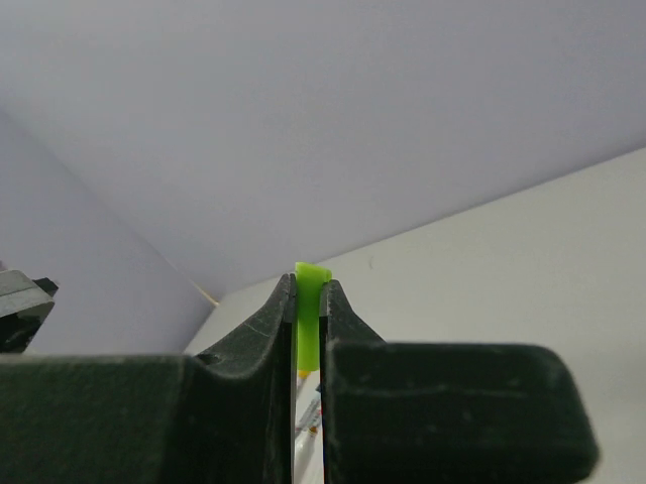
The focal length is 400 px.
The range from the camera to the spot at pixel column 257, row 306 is 80.5 cm.
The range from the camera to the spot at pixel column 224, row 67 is 58.5 cm.
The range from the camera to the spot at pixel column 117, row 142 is 76.4 cm.
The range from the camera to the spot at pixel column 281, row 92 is 58.3 cm.
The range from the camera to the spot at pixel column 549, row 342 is 34.8 cm.
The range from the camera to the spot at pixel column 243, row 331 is 9.3 cm.
